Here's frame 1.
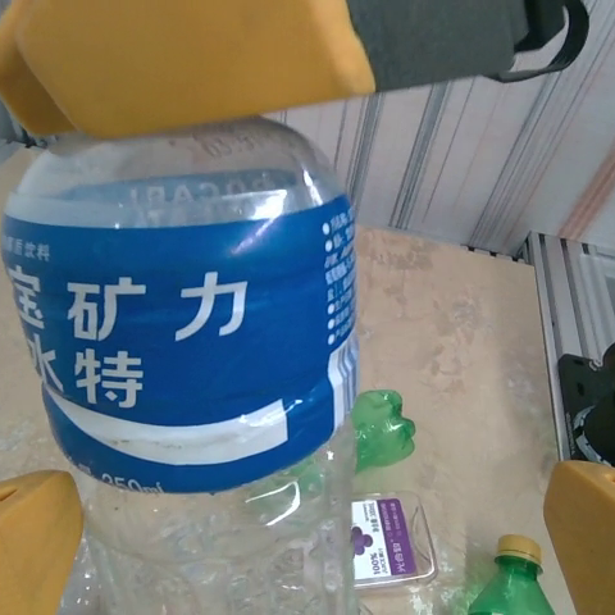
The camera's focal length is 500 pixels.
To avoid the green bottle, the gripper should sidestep left.
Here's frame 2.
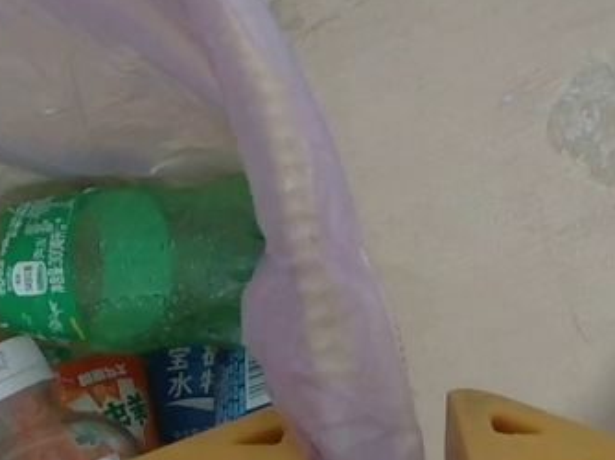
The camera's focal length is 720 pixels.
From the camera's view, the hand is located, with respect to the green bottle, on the right.
